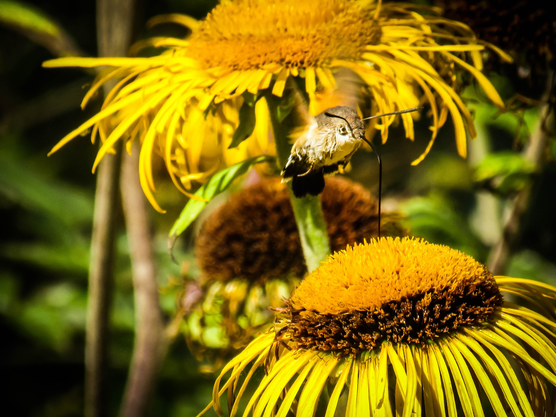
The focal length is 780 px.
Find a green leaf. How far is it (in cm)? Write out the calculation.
Position in the image: (212, 193)
Edges: (169, 233), (266, 155)
Apparent size = √((266 - 169)² + (233 - 155)²) = 124 px
Actual size ≈ 3.6 cm
Depth = focal length × actual size / apparent size = 780 × 3.6 / 124 = 22.6 cm
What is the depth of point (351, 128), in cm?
20.0
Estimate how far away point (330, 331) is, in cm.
19.9
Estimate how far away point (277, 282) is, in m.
0.289
